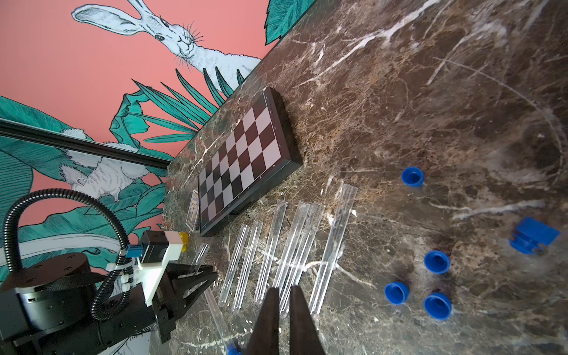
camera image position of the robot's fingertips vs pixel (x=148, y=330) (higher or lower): Higher.
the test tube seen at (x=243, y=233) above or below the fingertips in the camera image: Above.
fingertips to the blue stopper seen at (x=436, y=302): Right 120 mm; down 59 mm; forward 38 mm.
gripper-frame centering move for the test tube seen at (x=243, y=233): Left 71 mm; down 152 mm.
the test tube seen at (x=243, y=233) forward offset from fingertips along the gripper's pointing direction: 223 mm.
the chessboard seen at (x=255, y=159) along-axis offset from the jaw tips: 244 mm.
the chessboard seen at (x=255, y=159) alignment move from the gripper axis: Left 45 mm; down 26 mm.
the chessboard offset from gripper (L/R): Left 45 mm.
